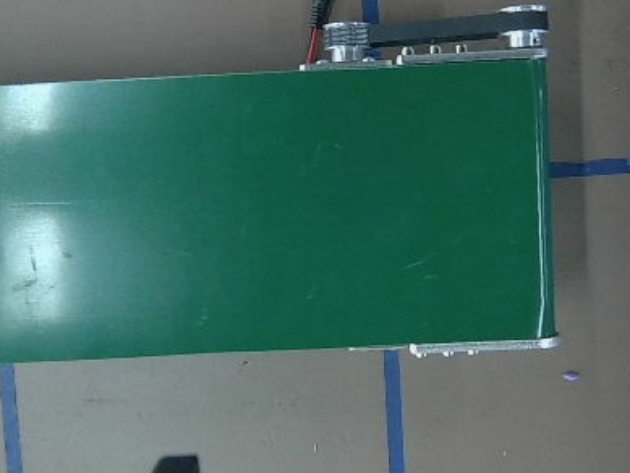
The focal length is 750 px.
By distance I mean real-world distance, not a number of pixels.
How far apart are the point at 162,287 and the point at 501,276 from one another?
0.599 feet

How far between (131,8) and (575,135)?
11.21 inches

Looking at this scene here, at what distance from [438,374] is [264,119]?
20.0cm

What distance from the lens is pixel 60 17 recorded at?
0.464 meters

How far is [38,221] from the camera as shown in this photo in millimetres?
417

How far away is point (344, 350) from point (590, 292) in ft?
0.525

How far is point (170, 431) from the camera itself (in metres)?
0.494

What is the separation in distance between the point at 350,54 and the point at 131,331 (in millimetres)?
193

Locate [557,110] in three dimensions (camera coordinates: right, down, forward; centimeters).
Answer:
(15.1, -7.8, 45.2)

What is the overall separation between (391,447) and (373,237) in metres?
0.160

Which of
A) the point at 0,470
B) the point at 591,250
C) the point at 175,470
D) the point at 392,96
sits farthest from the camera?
the point at 0,470

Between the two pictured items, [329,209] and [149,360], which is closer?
[329,209]

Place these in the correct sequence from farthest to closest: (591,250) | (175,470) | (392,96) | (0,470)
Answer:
(0,470) > (591,250) > (392,96) > (175,470)

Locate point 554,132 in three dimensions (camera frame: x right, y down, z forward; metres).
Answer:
(0.149, -0.065, 0.453)

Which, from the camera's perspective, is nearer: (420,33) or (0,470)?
(420,33)

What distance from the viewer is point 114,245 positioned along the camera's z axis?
1.360ft

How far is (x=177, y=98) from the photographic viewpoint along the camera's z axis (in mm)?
402

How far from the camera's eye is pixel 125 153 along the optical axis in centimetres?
40.8

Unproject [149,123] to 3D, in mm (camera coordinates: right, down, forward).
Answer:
(-88, -60, 405)

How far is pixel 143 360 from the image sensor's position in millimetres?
489

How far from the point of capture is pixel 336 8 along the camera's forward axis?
452 mm

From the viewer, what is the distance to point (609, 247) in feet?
1.511
